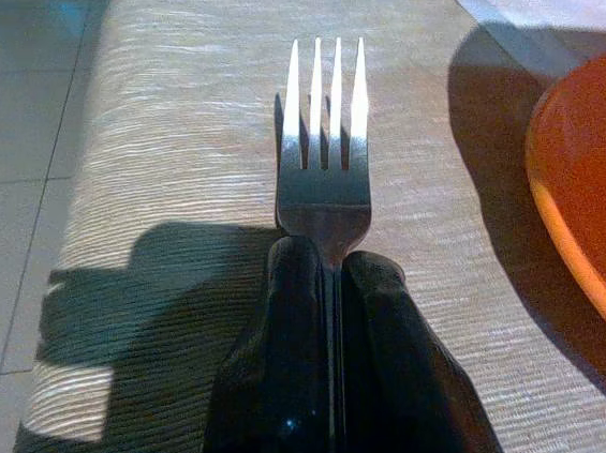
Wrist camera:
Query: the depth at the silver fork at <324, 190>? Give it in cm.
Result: Depth: 12.7 centimeters.
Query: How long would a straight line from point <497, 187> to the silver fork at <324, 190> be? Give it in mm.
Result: Somewhere around 56 millimeters.
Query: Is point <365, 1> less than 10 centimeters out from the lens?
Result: No
